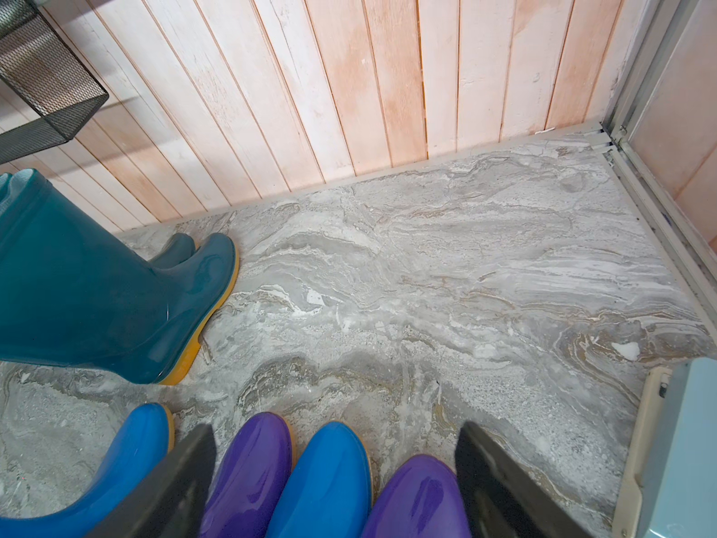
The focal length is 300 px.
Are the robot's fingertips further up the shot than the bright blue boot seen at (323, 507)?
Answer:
yes
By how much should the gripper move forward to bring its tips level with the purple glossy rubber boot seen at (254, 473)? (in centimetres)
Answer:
12.6 centimetres
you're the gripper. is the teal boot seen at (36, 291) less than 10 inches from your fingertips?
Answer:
no
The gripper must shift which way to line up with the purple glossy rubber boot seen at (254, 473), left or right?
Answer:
left
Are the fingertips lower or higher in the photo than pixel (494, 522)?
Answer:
higher
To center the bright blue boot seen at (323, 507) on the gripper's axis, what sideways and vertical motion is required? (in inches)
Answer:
left 0.5 inches, down 8.5 inches
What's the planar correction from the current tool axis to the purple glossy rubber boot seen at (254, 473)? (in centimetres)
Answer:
left 8.7 centimetres, down 22.6 centimetres
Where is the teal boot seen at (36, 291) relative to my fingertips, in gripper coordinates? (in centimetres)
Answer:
left 29.4 centimetres, down 6.3 centimetres, forward 18.9 centimetres
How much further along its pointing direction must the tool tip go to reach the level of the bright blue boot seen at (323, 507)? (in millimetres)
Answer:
93 millimetres
